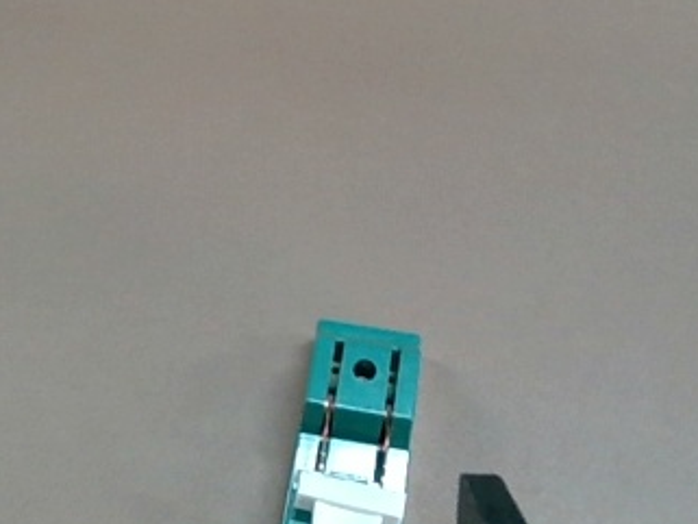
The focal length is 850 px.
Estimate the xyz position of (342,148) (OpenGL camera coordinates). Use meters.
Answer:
(-0.004, 0.057, -0.423)

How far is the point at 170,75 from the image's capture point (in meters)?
0.440

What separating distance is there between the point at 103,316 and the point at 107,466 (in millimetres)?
68

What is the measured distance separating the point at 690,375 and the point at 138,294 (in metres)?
0.243

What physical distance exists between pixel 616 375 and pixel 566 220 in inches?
3.07

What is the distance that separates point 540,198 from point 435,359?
0.101 meters

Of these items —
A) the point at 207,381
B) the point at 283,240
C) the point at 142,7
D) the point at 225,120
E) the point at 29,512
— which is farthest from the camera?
the point at 142,7

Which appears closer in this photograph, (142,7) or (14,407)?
(14,407)

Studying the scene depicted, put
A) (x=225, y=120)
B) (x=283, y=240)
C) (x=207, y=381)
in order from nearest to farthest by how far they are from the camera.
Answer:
(x=207, y=381)
(x=283, y=240)
(x=225, y=120)

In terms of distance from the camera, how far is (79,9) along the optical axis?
0.460m

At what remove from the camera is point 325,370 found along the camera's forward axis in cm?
32.6

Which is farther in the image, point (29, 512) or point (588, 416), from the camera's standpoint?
point (588, 416)

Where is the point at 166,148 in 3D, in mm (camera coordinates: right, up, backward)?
(-92, 57, -417)

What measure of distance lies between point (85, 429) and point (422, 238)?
0.174 meters

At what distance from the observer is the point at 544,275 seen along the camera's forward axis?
395 millimetres

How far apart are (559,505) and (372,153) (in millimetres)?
183

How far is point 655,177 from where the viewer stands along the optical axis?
42.5 centimetres

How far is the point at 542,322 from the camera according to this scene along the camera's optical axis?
383mm

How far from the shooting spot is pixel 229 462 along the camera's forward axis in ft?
1.131

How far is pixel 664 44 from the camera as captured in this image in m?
0.468

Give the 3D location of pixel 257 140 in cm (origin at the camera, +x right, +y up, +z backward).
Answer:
(-4.7, 6.2, -42.3)

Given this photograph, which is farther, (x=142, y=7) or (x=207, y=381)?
(x=142, y=7)

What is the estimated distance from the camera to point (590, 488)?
349mm
